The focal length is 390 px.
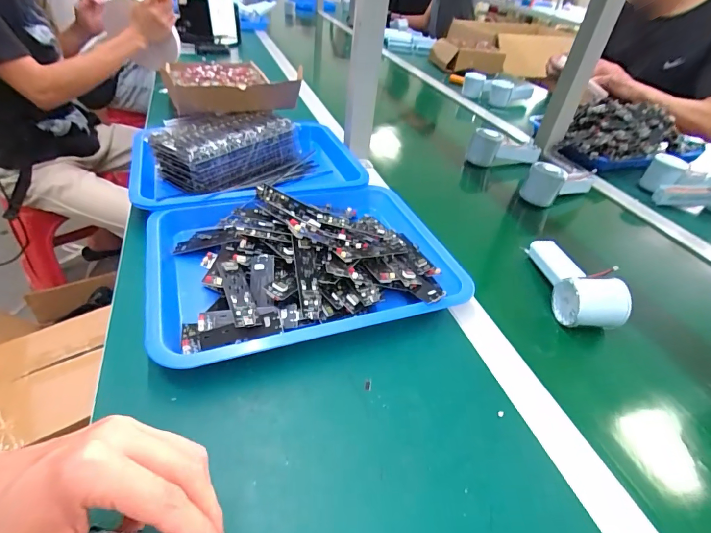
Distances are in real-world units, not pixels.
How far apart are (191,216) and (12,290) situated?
133.9 cm

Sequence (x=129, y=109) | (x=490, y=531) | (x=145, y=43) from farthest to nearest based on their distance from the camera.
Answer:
1. (x=129, y=109)
2. (x=145, y=43)
3. (x=490, y=531)

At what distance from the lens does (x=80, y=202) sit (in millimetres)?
976

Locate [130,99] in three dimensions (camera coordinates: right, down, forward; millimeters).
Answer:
(-924, -685, 1603)

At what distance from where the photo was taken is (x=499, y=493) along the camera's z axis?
0.970 ft

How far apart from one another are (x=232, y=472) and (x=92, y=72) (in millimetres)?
1118

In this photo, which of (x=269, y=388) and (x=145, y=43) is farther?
(x=145, y=43)

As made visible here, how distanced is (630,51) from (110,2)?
145.5 cm

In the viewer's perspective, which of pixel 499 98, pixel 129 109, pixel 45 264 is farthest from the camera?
pixel 129 109

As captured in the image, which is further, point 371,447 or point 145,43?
point 145,43

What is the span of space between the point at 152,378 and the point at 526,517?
0.320 meters

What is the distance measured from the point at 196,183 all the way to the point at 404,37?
148.2 cm

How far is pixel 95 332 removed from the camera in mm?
620

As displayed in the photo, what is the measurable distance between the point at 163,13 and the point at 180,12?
1.626ft

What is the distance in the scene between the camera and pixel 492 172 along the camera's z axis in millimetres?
787

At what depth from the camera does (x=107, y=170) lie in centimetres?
112.6

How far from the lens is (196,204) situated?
1.652ft

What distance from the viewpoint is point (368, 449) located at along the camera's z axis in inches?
12.08

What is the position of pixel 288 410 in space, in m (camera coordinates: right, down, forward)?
(-0.056, 0.121, 0.329)

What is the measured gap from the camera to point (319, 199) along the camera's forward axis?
22.22 inches

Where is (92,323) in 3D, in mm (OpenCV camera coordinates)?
(-428, 92, 637)

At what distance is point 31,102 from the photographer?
2.981ft

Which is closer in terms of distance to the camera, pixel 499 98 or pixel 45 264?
pixel 499 98
